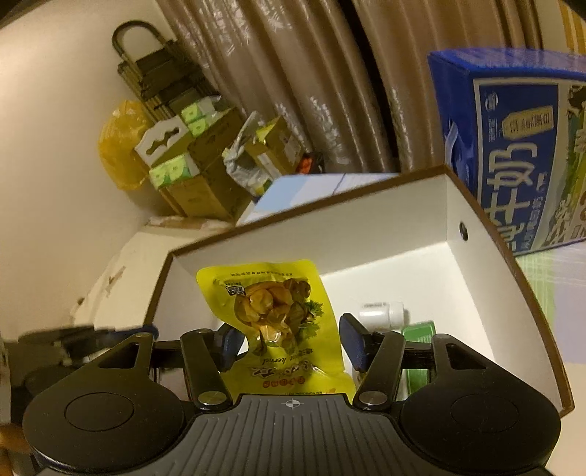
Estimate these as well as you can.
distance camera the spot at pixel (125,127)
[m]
1.098 m from the camera.
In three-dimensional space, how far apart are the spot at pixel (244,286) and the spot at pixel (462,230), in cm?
About 23.2 cm, straight-line.
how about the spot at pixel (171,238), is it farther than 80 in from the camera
no
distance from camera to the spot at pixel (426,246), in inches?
Approximately 12.4 in.
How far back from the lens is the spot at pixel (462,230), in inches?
About 9.6 in from the camera.
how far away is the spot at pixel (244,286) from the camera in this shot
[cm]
It's about 13.1 cm away.
